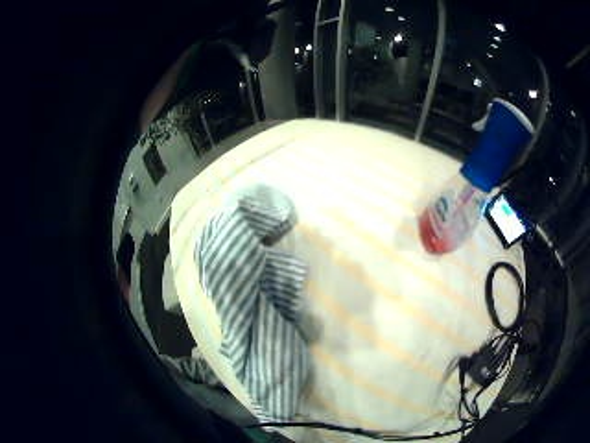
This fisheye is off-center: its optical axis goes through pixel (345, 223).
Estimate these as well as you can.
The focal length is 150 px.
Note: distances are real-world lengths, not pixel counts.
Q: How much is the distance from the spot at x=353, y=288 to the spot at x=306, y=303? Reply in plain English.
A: Approximately 0.074m.
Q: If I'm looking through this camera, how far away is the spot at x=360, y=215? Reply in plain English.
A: Maybe 0.297m.
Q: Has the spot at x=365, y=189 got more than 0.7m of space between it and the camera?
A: No.
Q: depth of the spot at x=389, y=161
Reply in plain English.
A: 0.421m or so.
